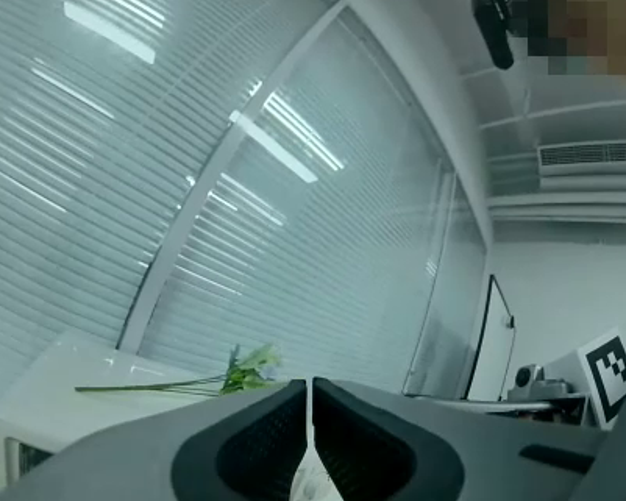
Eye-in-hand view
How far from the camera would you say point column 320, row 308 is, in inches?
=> About 25.7 in.
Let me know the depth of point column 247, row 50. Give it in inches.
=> Its depth is about 19.3 in.
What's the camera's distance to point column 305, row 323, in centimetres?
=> It's 62.2 cm away.
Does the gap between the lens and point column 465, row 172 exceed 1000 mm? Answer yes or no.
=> yes
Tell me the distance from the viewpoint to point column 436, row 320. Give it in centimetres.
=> The depth is 118.0 cm.
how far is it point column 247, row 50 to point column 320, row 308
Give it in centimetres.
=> They're about 71.9 cm apart.
